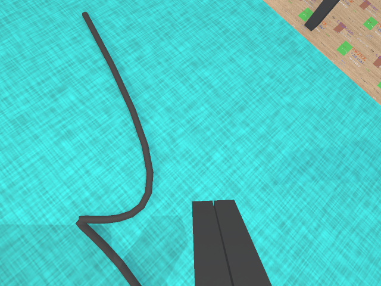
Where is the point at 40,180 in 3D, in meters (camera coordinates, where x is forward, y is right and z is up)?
(0.159, -0.105, -0.026)

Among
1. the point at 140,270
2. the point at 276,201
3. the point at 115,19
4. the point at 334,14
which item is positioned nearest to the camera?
the point at 140,270

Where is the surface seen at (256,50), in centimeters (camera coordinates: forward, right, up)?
(21.4, 6.3, 8.8)

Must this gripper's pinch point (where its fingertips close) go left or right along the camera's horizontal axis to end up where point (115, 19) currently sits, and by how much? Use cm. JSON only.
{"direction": "left", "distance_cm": 7.9}

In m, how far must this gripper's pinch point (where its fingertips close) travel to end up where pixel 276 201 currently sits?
0.085

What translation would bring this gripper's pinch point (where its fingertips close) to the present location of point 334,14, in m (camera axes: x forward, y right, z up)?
(1.277, 0.875, 0.829)

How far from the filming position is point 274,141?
0.622 ft

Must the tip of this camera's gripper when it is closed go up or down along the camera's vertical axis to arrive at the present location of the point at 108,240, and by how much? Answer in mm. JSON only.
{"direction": "down", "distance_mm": 29}

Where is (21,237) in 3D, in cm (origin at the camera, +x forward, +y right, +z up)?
(14.7, -11.0, -6.2)

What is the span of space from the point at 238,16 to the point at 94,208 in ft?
0.706

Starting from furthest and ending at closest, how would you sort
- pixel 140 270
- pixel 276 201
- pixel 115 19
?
1. pixel 115 19
2. pixel 276 201
3. pixel 140 270

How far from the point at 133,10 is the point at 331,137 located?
212mm

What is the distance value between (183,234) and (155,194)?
0.035 metres

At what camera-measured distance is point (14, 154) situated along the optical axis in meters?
0.161

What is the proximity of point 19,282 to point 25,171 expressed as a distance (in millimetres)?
70

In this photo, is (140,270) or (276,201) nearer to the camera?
(140,270)

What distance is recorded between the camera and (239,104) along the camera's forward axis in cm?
19.5

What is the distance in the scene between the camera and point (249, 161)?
0.596 feet

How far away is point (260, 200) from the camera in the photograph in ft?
0.571

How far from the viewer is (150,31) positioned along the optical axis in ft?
0.673

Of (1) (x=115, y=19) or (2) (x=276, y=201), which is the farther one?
(1) (x=115, y=19)

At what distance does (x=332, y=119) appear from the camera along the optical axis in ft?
0.665

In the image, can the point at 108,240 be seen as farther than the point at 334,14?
No

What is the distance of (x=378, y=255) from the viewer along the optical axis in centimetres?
17.3

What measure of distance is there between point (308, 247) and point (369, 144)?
109mm

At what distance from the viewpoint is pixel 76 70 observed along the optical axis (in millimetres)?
185

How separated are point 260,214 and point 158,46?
16.5cm
